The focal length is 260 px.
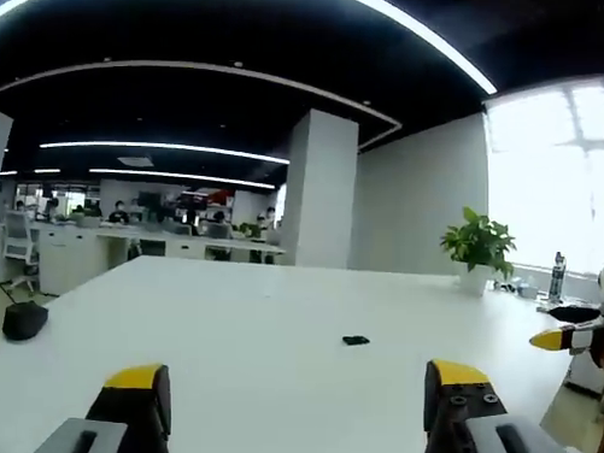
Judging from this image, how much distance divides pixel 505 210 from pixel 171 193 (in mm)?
5802

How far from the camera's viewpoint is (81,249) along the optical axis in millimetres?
1876

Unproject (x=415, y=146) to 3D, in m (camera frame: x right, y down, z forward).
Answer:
(1.528, -1.103, 3.098)

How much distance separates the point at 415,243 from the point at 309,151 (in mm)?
1734

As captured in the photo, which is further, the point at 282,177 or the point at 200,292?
the point at 282,177

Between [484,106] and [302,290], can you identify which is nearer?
[302,290]

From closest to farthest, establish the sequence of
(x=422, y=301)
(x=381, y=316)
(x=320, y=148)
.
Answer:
1. (x=381, y=316)
2. (x=422, y=301)
3. (x=320, y=148)

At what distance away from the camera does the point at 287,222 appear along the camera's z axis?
3.37 meters

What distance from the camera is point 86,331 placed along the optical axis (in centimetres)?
22.8

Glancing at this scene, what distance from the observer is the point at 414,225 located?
302.1cm

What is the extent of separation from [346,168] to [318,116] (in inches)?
30.06

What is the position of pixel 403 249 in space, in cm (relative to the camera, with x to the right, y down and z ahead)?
(132.7, 28.8, 315.2)

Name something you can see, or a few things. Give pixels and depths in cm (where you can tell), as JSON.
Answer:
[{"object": "buckle", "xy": [355, 340], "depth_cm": 37.1}, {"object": "white pillar", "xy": [318, 193], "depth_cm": 309.3}, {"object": "bright window", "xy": [562, 174]}]

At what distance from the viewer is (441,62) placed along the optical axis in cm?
182.5

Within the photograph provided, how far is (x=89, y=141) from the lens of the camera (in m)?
3.69

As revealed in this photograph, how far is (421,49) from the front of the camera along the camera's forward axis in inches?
69.42

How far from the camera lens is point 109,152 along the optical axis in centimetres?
421.2

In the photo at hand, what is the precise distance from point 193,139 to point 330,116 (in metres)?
2.69
